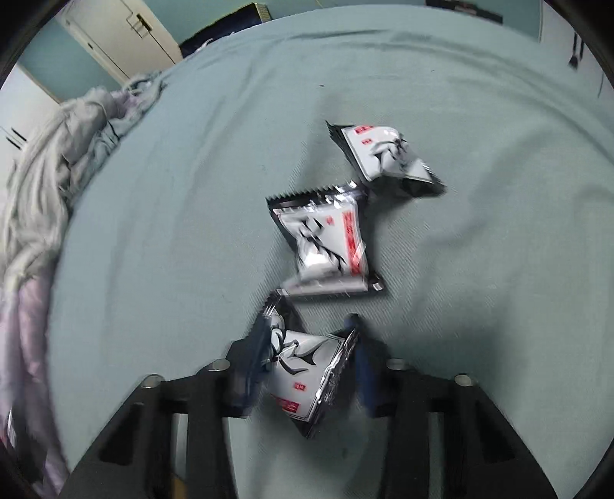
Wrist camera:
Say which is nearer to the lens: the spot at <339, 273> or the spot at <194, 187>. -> The closer one is the spot at <339, 273>.
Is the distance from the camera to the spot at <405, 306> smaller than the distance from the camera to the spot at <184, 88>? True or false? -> True.
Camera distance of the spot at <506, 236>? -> Its depth is about 0.099 meters.
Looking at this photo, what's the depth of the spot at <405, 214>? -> Around 0.121 meters.
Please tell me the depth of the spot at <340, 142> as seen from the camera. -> It's 0.115 meters away.
